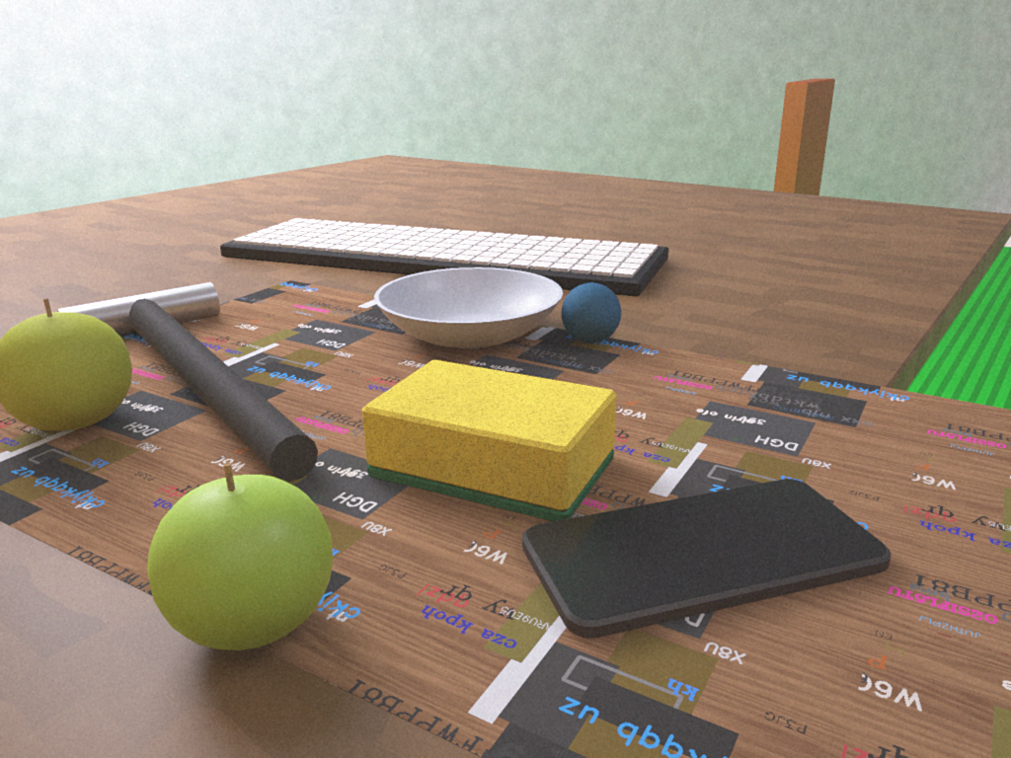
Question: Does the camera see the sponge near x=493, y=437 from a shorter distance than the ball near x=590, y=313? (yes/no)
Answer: Yes

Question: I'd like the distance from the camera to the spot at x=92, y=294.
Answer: 0.706m

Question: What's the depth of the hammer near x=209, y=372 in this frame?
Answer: 0.470m

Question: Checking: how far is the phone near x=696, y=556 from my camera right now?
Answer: 0.325m

